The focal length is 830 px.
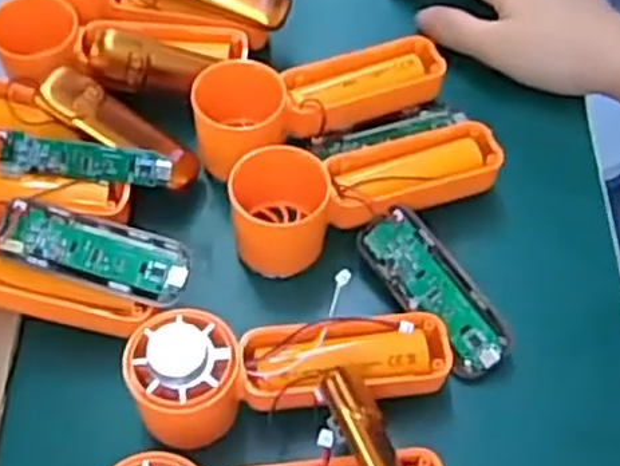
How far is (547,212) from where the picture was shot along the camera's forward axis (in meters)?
0.415

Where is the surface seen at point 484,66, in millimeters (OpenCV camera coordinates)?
(92, -88, 443)

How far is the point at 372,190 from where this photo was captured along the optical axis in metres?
0.378

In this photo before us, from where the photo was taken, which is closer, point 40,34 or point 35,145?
point 35,145

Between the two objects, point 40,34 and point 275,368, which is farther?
point 40,34

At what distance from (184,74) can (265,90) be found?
0.169 ft

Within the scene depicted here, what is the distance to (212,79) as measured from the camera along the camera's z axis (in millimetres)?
399

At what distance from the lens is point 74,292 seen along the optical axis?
35.4 centimetres

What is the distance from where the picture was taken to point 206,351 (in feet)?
1.056

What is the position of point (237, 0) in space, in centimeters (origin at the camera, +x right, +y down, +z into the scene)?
(-3.8, -12.2, 44.3)

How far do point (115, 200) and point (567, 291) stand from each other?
21.8 centimetres

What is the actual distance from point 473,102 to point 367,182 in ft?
0.298

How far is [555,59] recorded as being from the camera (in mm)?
431

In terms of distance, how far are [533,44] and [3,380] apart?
0.304 metres

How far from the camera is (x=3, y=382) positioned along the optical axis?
1.187ft

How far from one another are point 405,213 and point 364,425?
116 mm

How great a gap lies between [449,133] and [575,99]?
8.3 cm

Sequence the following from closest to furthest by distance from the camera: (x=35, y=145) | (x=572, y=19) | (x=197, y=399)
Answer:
(x=197, y=399)
(x=35, y=145)
(x=572, y=19)

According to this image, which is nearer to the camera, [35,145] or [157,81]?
[35,145]

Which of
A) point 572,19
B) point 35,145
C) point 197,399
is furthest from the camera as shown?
point 572,19

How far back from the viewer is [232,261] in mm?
401

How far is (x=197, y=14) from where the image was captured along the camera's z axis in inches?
17.64

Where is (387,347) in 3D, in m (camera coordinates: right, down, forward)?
(0.032, 0.047, 0.343)
